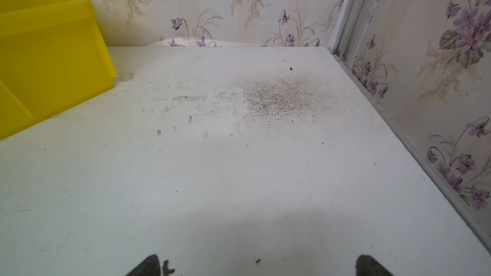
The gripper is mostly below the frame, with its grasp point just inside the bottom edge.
The image puts the yellow plastic bin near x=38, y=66 at a depth of 20.9 centimetres.
For the fingers to line up with the yellow plastic bin, the hand should shift 22.1 centimetres to the left.
The up/down move of the end effector in its own frame that lines it up with the yellow plastic bin is 6.5 centimetres up.
